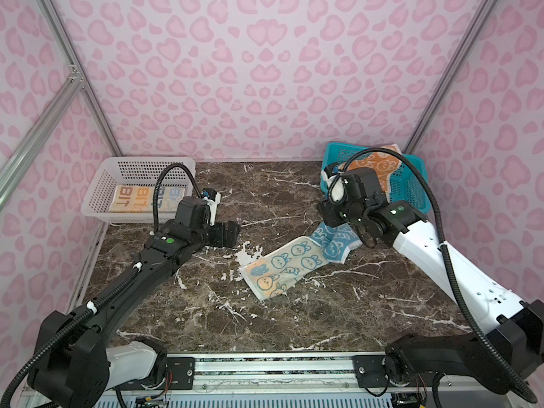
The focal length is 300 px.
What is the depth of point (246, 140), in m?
1.19
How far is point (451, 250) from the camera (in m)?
0.48
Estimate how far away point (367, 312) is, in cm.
84.5
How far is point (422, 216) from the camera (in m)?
0.54
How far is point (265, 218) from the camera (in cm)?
104.8
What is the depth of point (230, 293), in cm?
88.2
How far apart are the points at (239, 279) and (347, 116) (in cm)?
70.4
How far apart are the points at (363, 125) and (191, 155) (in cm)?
70.3
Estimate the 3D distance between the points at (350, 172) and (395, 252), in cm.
50.3
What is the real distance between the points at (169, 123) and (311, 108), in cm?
53.5
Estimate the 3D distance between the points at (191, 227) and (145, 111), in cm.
62.2
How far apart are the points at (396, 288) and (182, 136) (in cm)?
91.3
